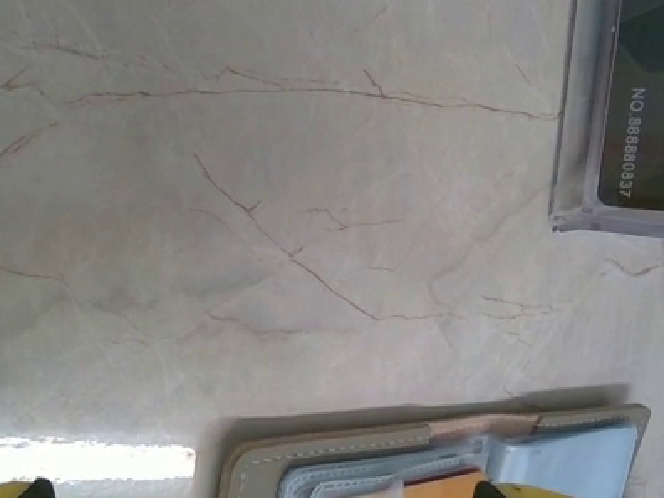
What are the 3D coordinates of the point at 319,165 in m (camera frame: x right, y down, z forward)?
(-0.003, -0.017, 0.138)

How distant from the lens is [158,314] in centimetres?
12.3

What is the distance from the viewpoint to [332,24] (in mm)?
133

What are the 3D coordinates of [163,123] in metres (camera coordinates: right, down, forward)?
(-0.030, -0.023, 0.116)

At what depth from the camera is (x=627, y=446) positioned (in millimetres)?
217

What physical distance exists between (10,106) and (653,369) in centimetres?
22.5

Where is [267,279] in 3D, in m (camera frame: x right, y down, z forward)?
(-0.014, 0.006, 0.136)

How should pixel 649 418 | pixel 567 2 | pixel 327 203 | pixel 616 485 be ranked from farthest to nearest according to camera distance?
pixel 649 418, pixel 616 485, pixel 567 2, pixel 327 203

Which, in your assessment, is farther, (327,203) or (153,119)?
(327,203)

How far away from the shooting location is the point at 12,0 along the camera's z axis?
3.84 inches

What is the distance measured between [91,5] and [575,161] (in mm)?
136

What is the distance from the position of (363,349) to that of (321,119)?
0.180 feet

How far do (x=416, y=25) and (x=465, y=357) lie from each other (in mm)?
86

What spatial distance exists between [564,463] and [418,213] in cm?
9.4

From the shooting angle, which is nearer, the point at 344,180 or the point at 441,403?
the point at 344,180

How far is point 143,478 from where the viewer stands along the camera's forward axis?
128 mm

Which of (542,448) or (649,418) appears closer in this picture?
(542,448)

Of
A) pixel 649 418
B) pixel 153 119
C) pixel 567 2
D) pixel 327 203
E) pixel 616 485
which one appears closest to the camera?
pixel 153 119

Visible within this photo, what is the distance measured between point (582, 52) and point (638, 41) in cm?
1.4

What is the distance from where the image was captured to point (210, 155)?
4.84 inches

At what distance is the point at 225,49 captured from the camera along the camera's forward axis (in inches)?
4.74

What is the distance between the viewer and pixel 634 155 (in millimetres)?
184

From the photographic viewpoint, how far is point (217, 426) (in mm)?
136
